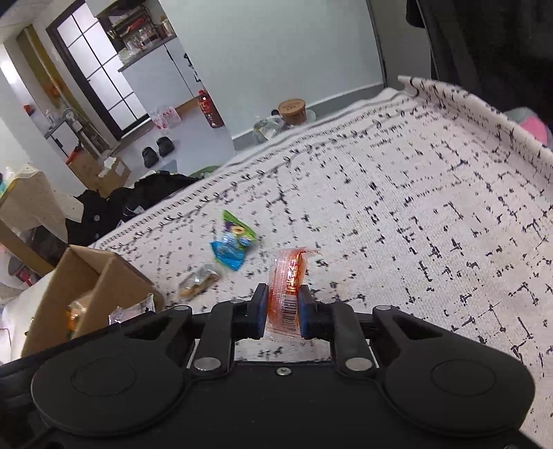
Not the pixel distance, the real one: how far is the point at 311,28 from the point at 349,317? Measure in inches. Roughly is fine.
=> 53
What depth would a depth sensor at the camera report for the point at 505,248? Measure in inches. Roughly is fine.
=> 7
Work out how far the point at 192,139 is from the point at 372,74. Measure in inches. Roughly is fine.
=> 50
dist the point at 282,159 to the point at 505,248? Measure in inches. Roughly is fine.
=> 12
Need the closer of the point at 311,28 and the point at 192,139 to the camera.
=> point at 311,28
